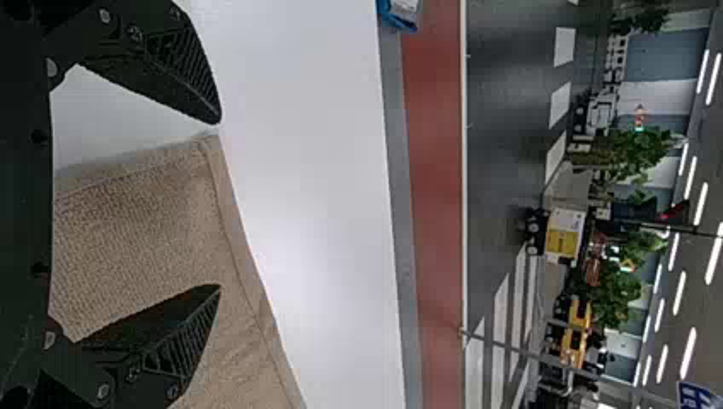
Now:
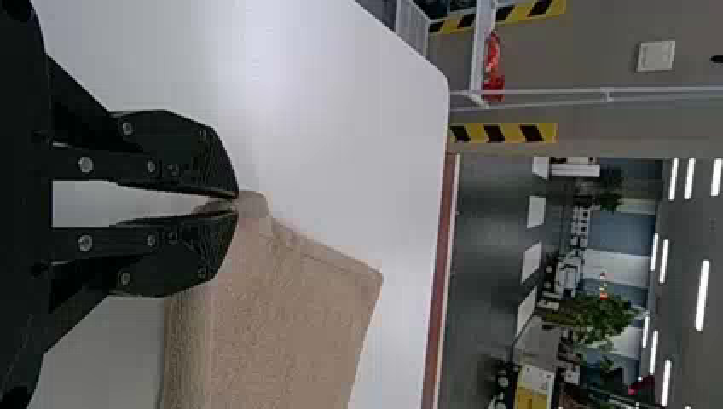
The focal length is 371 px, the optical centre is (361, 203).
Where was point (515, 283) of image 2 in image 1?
[542, 132]
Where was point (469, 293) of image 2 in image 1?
[491, 147]
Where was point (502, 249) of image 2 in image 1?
[525, 95]
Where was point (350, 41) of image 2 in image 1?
out of view
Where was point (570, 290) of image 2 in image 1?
[603, 129]
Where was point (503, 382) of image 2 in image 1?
[534, 228]
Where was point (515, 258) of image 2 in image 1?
[541, 103]
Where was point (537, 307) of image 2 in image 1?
[567, 152]
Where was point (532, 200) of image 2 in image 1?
[560, 32]
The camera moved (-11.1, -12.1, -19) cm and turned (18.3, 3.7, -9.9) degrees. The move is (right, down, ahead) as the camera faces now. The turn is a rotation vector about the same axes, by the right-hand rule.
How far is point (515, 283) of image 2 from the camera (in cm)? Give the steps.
Same point in image 1: (542, 132)
Lens distortion: small
Without the rotation = (542, 132) rotated by (-18.3, -3.7, 9.9) degrees = (513, 281)
Disparity in x = 513 - 515 = -2 px, too small to triangulate
Depth by eye ≈ 579.0 cm
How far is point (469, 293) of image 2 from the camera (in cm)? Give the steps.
Same point in image 1: (491, 147)
Lens distortion: small
Without the rotation = (491, 147) rotated by (-18.3, -3.7, 9.9) degrees = (463, 287)
Disparity in x = 463 - 469 = -6 px, too small to triangulate
Depth by eye ≈ 381.1 cm
